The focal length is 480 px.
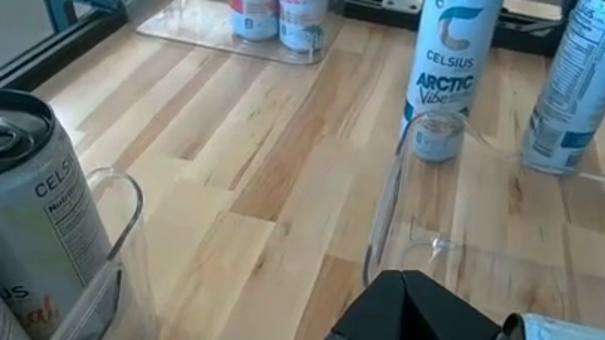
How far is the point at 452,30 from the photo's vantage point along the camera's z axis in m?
0.348

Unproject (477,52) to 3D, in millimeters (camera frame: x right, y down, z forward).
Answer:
(133, -89, 359)

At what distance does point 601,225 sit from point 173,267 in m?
0.337

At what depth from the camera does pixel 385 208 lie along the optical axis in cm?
37.8

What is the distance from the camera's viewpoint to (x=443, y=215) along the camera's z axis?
1.238 ft

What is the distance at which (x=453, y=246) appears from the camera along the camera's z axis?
0.352 meters

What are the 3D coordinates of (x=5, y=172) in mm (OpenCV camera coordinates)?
(-99, 1, 175)

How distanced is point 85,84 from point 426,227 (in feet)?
1.186

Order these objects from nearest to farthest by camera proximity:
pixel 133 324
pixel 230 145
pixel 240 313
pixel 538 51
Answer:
pixel 133 324 < pixel 240 313 < pixel 230 145 < pixel 538 51

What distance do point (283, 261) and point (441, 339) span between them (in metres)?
0.279

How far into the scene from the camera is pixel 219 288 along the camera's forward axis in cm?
32.4

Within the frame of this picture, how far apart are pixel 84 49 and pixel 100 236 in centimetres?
39.2

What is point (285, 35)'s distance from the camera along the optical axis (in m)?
0.560

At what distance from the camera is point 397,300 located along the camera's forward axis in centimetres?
8.4

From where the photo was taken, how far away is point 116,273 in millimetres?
221

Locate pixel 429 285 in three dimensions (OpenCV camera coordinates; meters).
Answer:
(0.025, 0.023, 0.092)

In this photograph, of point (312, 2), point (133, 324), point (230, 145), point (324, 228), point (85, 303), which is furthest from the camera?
point (312, 2)

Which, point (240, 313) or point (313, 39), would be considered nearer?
point (240, 313)

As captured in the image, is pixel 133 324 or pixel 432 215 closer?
pixel 133 324

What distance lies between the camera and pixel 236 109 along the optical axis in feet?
1.582

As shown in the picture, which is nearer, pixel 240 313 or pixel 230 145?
pixel 240 313

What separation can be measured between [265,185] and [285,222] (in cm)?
4.4

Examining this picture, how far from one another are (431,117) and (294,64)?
0.677 ft
